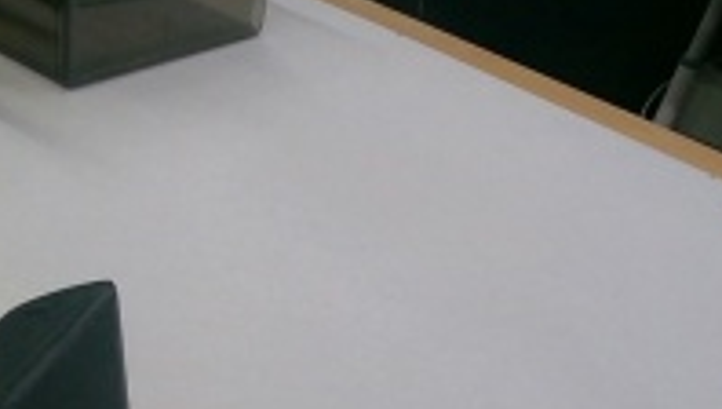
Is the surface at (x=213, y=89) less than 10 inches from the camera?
no
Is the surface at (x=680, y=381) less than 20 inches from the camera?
yes
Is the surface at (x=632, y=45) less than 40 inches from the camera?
no
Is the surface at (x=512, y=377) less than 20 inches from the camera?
yes
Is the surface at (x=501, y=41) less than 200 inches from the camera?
yes
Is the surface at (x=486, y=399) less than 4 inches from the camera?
no
